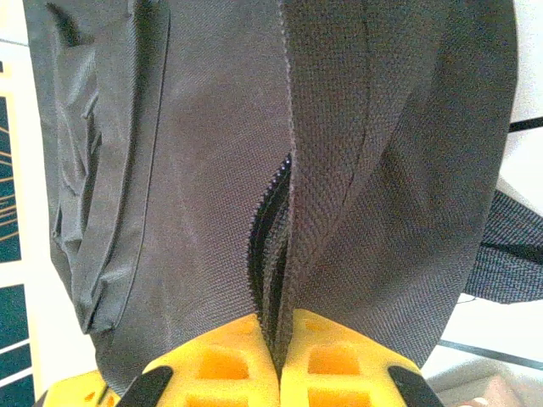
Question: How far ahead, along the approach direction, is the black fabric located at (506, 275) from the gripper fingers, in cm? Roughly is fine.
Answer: 4 centimeters more.

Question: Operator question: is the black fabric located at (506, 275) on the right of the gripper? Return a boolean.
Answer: True

